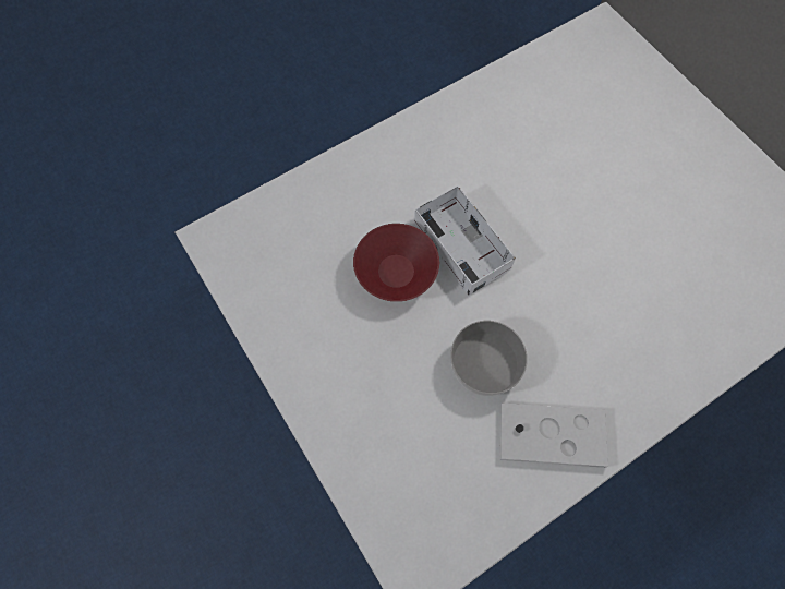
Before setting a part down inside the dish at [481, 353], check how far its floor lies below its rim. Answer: 43 millimeters.
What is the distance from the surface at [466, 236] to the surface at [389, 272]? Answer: 158 millimeters.
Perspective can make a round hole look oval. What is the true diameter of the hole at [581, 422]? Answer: 24 millimeters.
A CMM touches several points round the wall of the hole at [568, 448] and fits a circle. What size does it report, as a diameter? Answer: 26 millimeters.
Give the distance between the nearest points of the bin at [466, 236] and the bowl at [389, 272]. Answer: 8 millimeters.
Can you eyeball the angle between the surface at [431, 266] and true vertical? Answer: 44°.
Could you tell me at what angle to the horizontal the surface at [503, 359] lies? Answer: 0°.
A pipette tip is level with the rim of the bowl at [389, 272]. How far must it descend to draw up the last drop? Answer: 41 millimeters.
